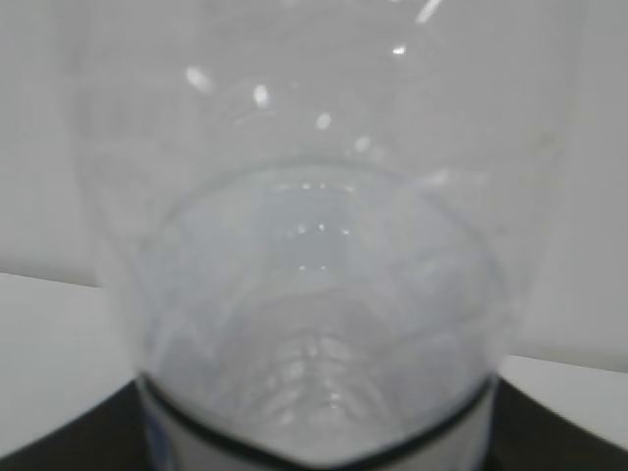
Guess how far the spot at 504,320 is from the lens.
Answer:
33.4 cm
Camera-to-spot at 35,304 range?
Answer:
40.1 cm
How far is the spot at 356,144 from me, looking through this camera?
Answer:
31.2 cm
